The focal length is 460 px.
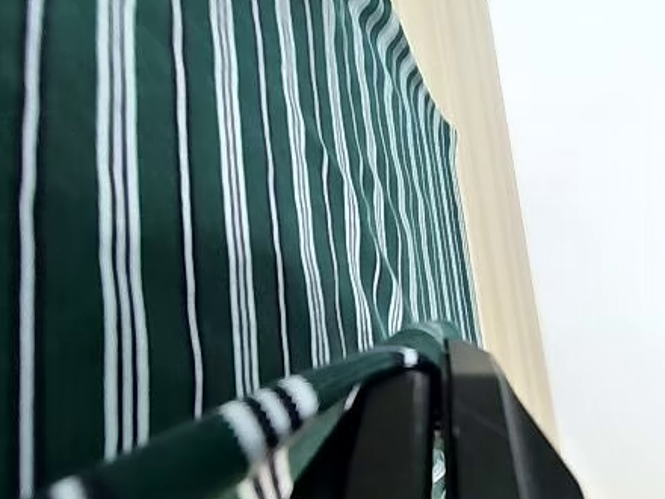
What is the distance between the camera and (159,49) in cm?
18.9

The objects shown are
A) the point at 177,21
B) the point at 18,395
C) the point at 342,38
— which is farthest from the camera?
the point at 342,38

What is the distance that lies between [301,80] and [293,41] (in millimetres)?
21

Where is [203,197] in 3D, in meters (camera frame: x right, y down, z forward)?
(-0.046, -0.018, 0.178)

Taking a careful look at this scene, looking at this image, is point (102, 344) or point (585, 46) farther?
point (585, 46)

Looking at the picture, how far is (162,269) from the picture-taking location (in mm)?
160

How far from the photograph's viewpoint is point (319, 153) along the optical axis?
0.255 m

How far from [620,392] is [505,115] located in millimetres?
413

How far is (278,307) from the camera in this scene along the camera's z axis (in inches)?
7.55

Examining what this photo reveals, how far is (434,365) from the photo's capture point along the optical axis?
7.9 centimetres

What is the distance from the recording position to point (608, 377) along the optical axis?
564mm

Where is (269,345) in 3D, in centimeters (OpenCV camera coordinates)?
(-2.5, 3.8, 18.2)

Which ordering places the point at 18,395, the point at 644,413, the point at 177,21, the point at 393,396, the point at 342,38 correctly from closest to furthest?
1. the point at 393,396
2. the point at 18,395
3. the point at 177,21
4. the point at 342,38
5. the point at 644,413

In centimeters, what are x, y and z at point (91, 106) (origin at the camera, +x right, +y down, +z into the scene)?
(-7.5, -4.4, 16.5)

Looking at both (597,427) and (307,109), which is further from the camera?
(597,427)

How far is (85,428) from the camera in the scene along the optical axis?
0.138m

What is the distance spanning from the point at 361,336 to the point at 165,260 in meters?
0.109

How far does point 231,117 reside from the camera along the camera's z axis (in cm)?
20.2

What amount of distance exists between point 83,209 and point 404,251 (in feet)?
0.676

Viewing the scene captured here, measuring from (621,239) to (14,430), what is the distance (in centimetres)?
64.6

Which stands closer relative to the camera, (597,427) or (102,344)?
(102,344)

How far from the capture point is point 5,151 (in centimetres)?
15.2

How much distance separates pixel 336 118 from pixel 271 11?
0.059 metres
